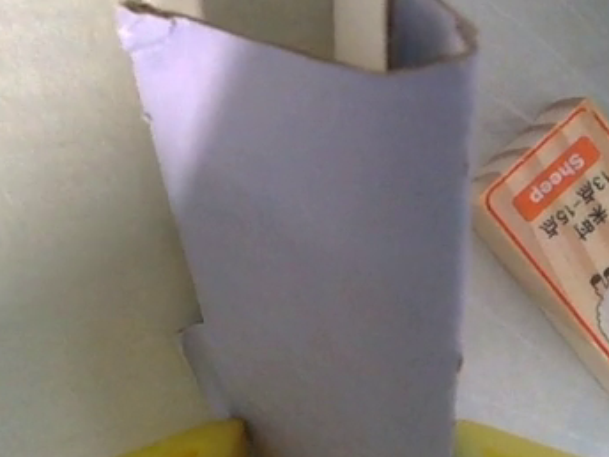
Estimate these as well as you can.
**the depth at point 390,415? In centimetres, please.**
6.8

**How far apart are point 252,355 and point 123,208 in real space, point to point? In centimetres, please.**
5.3

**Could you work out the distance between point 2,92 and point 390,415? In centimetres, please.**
9.2

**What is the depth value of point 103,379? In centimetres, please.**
12.9

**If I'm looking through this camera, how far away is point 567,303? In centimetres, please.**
12.3

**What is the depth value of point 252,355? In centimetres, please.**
8.5

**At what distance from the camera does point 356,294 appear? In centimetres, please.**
6.3

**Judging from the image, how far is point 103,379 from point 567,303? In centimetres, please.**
8.5

